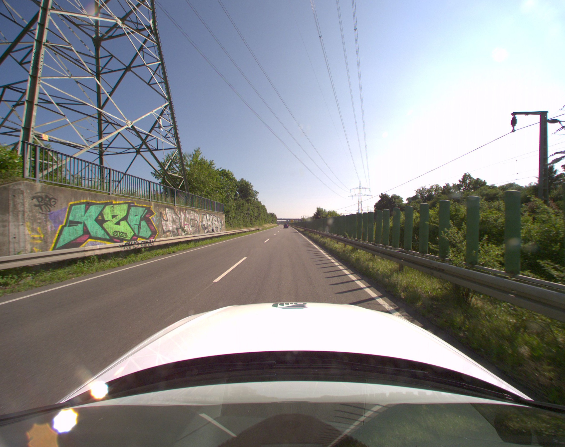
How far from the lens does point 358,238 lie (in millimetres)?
9744

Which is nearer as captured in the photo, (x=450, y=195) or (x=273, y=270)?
(x=273, y=270)

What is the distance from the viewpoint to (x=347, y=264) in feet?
25.3

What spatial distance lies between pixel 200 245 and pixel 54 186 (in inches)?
359

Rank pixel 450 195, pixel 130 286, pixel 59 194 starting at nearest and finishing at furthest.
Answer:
pixel 130 286 → pixel 59 194 → pixel 450 195

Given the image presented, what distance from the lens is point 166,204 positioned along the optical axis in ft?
42.9

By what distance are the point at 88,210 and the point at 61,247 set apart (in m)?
1.51

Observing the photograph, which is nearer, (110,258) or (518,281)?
(518,281)

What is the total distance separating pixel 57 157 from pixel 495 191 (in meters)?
56.9

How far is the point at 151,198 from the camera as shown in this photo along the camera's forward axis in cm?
1150

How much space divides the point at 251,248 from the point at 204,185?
45.0ft

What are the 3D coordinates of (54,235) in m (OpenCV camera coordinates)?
(-7.10, 0.41, 6.46)

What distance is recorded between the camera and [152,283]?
5.54 metres

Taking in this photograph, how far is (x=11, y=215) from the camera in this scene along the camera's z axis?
5.60 meters

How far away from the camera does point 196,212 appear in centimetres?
1661

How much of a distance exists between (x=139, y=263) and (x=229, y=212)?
2812 centimetres

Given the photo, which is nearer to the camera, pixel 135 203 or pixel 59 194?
pixel 59 194

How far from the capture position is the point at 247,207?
1862 inches

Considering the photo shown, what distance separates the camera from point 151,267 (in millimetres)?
7489

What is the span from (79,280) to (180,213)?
855 centimetres

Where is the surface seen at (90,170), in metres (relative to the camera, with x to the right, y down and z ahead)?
(-7.32, -1.90, 7.89)

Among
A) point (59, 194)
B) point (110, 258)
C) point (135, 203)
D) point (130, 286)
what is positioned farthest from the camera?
point (135, 203)

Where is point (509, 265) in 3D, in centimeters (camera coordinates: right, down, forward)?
(327, 62, 309)
